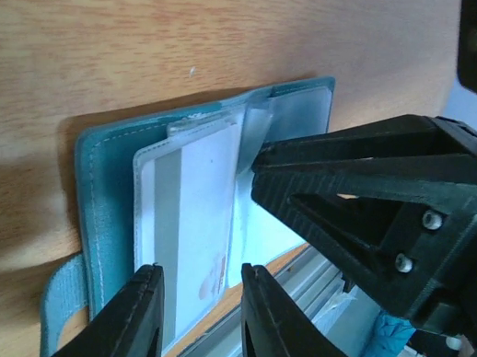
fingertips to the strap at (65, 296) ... 4.6 centimetres.
